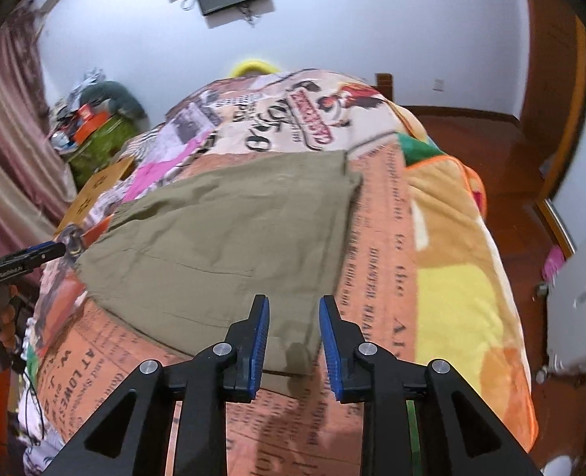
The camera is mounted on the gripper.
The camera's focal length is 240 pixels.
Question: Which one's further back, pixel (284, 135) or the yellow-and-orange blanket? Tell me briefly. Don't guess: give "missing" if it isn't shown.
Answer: Looks like pixel (284, 135).

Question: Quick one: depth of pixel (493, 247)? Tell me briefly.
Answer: Roughly 9.3in.

